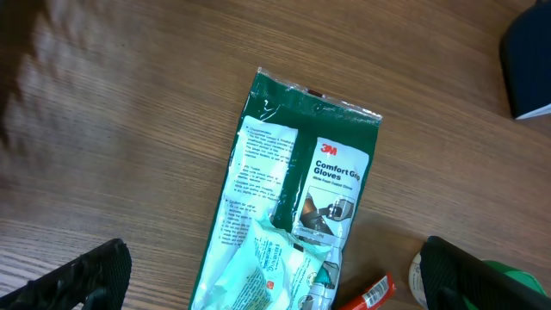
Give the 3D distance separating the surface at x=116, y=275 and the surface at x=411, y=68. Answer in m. Best guess: 0.326 m.
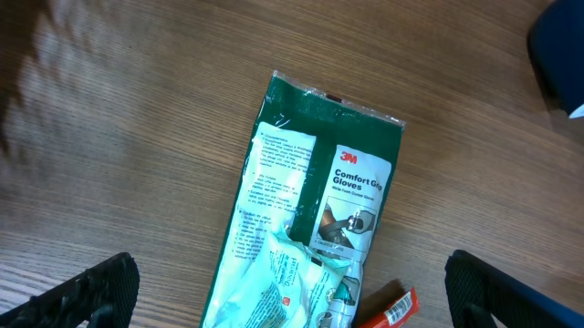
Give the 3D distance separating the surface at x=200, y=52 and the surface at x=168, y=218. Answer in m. Best guess: 0.146 m.
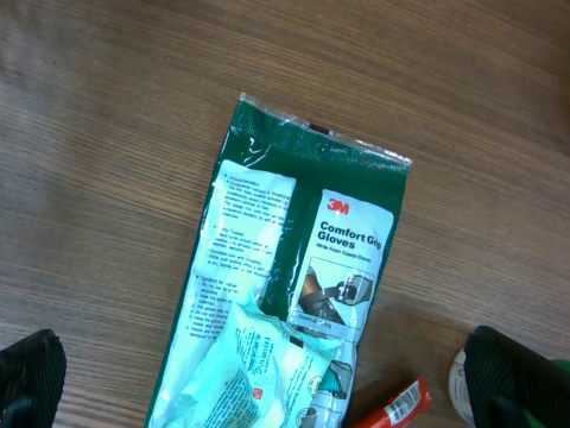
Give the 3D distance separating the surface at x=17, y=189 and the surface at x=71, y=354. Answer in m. Best guess: 0.109 m.
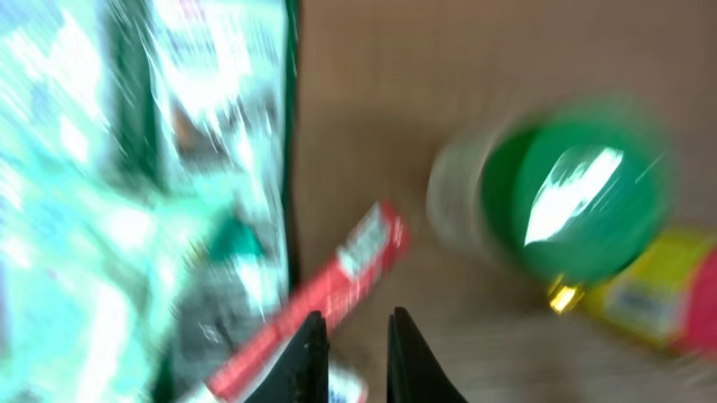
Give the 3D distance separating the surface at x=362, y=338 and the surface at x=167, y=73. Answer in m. Best guess: 0.171 m.
